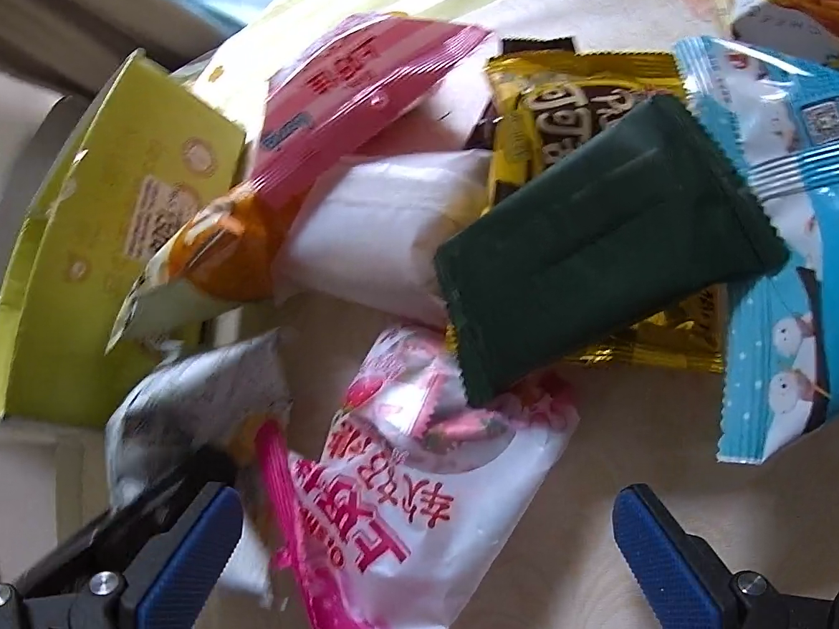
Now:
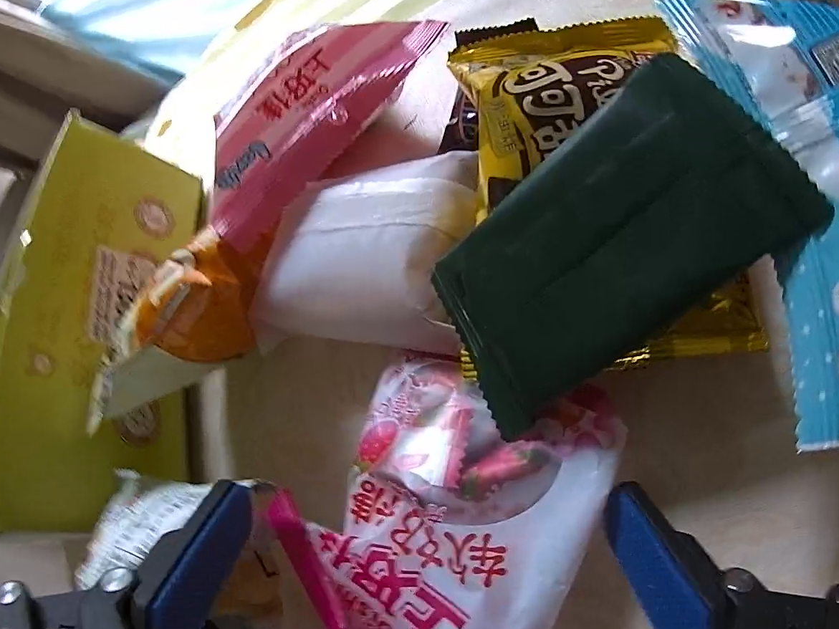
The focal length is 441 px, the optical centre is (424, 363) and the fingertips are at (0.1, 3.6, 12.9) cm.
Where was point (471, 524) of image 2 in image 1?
[427, 472]
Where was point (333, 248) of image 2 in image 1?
[354, 219]
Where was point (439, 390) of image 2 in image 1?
[424, 355]
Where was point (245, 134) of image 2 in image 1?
[293, 103]
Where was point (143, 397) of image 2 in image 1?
[163, 324]
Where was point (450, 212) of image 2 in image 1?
[460, 203]
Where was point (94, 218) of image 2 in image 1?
[143, 148]
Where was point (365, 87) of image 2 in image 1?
[406, 78]
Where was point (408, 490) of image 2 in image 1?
[379, 434]
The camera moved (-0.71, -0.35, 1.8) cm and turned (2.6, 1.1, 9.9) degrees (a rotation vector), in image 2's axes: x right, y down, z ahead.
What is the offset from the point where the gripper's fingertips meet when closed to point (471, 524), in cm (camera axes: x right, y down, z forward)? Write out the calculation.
In image 1: (427, 472)
Lens distortion: small
With the camera's turn undone = (427, 472) rotated by (-2.6, -1.1, -9.9) degrees = (439, 492)
Disparity in x = 439 - 471 = -32 px
Pixels from centre = 439 - 424 = 15 px
Depth = (focal length * move right - pixels from centre * move ahead) / disparity = (441 * (-0.71) - 15 * 1.8) / (-32) = (-313.11 - 27) / (-32) = -340.11 / (-32) = 10.6 cm
Right of the camera: about 1.2 cm
Down from the camera: about 4.1 cm
From the fingertips = (right, down, depth) - fingertips = (1.2, 4.1, 10.6) - (0.1, 3.6, 12.9) = (1.1, 0.5, -2.3) cm
Between the fingers? yes
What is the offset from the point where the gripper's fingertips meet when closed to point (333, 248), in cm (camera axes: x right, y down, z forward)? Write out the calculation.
In image 1: (354, 219)
Lens distortion: small
With the camera's turn undone = (354, 219) rotated by (-2.6, -1.1, -9.9) degrees = (324, 255)
Disparity in x = 324 - 333 = -9 px, too small to triangulate
Depth: about 14.2 cm
Right of the camera: about -3.1 cm
Down from the camera: about -3.8 cm
From the fingertips = (right, down, depth) - fingertips = (-3.1, -3.8, 14.2) - (0.1, 3.6, 12.9) = (-3.2, -7.4, 1.3) cm
Between the fingers? no
